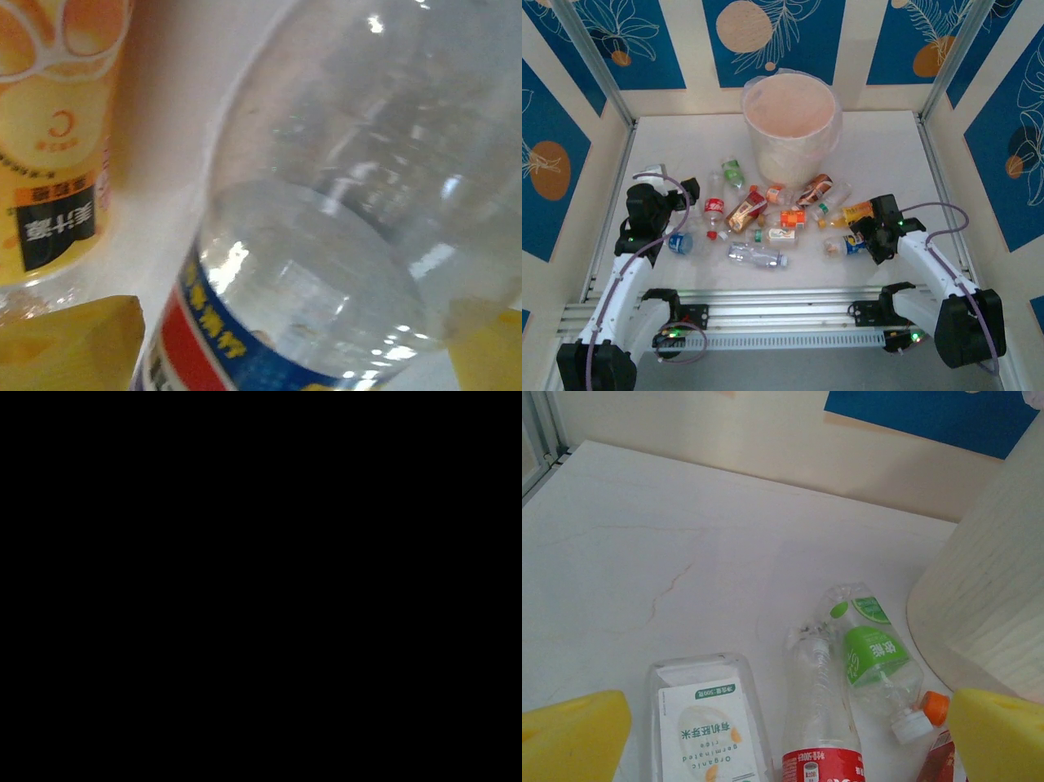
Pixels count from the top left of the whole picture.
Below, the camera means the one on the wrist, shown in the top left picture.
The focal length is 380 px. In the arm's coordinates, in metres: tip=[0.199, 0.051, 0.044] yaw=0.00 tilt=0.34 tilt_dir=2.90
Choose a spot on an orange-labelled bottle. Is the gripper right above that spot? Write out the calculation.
Orange-labelled bottle: at (55, 115)
Where the gripper would land: (295, 315)
Offset right in the picture ≈ -0.058 m
Offset up in the picture ≈ 0.048 m
Picture right, in the arm's axes = (cos(yaw), sin(yaw)) = (cos(0.00), sin(0.00)) = (1.000, 0.000)
Picture up, in the arm's axes = (-sin(yaw), cos(yaw)) = (0.000, 1.000)
Move = offset right · picture right + offset up · picture up = -0.058 · (1.000, 0.000) + 0.048 · (0.000, 1.000) = (-0.058, 0.048) m
New position = tip + move = (0.199, 0.051) + (-0.058, 0.048) = (0.141, 0.099) m
Length of the move = √((-0.058)² + 0.048²) = 0.075 m
Lined up (within 0.02 m)? 0.075 ≥ 0.02, so no
